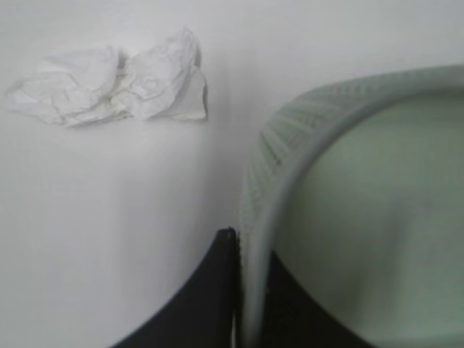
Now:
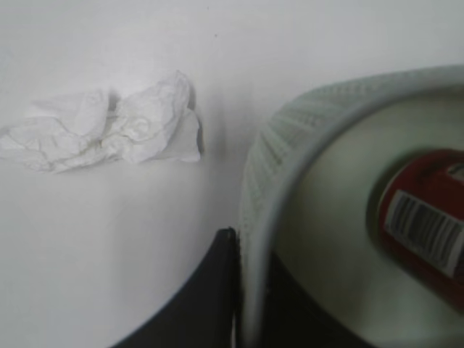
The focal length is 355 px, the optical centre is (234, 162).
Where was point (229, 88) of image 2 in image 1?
[234, 48]
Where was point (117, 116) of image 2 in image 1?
[125, 74]
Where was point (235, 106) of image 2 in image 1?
[239, 67]
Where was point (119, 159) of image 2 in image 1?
[128, 116]
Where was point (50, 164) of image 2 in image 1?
[62, 117]
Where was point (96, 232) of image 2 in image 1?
[106, 186]
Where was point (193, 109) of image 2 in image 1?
[199, 66]
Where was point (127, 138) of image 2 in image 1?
[136, 95]
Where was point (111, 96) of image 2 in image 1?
[120, 54]
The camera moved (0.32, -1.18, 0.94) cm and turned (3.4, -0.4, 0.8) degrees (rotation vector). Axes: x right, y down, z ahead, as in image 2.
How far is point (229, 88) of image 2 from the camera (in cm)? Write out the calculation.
Same point in image 1: (234, 48)
Lens distortion: small
Without the rotation = (234, 48) rotated by (-3.4, 0.4, -0.8) degrees = (235, 71)
Parallax in y = 71 − 88 = -17 px
Pixels from centre = 71 − 162 = -91 px
Depth = (focal length × move down − pixels from centre × move ahead) / parallax = (355 × (-1.18) − (-91) × 0.94) / (-17) = (-418.9 − (-85.54)) / (-17) = -333.36 / (-17) = 19.6 cm
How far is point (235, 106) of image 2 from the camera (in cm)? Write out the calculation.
Same point in image 1: (239, 67)
Lens distortion: small
Without the rotation = (239, 67) rotated by (-3.4, 0.4, -0.8) degrees = (240, 89)
Parallax in y = 89 − 106 = -17 px
Pixels from centre = 89 − 162 = -73 px
Depth = (focal length × move down − pixels from centre × move ahead) / parallax = (355 × (-1.18) − (-73) × 0.94) / (-17) = (-418.9 − (-68.62)) / (-17) = -350.28 / (-17) = 20.6 cm
